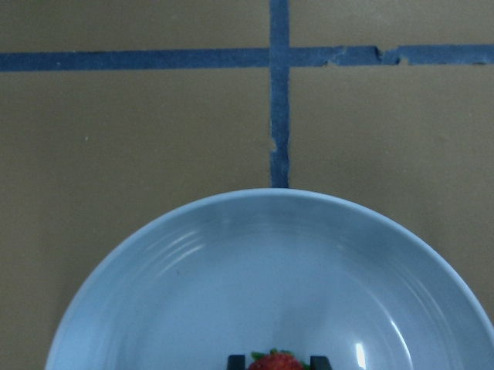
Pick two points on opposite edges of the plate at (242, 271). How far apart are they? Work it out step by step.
True size ~ 15.7 cm
Edges: (87, 279), (461, 279)
Apparent size = 461 - 87 = 374 px
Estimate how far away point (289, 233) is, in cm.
16.5
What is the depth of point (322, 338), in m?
0.168
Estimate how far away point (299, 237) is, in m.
0.166
